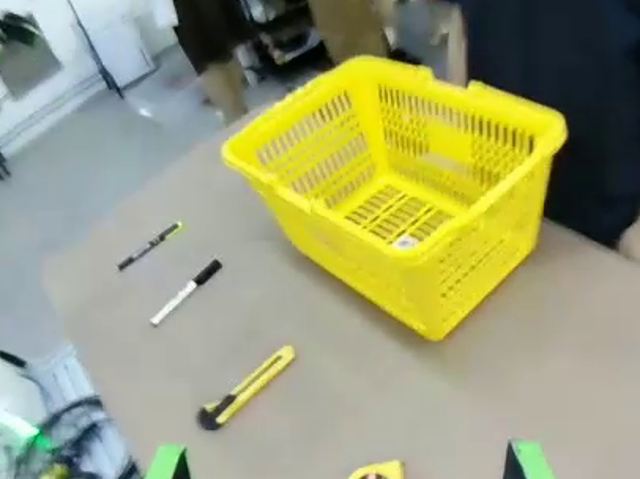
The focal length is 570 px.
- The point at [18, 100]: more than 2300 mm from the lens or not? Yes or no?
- Yes.
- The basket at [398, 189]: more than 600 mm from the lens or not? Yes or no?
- Yes.
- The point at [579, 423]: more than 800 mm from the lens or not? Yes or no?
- No.
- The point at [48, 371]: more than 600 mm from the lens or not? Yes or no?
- Yes.
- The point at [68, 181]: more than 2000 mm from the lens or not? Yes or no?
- Yes.
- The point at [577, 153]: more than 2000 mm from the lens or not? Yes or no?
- No.
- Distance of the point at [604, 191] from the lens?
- 750 mm.
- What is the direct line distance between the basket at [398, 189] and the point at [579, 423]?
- 441 mm.
